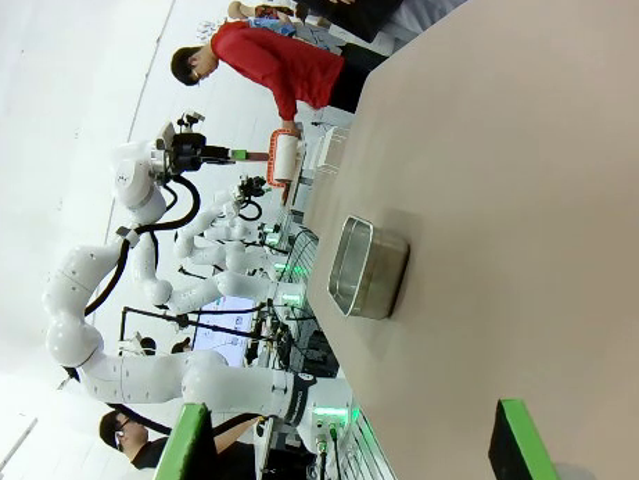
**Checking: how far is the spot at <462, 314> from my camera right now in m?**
0.46 metres

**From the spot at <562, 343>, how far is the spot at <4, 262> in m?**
4.95 metres

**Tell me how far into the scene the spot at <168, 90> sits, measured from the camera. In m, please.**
4.10 metres

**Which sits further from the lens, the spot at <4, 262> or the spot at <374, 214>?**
the spot at <4, 262>

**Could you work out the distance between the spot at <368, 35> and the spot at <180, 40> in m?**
2.62 metres

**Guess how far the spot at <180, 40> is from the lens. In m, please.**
4.03 metres

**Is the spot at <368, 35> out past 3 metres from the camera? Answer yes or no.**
no

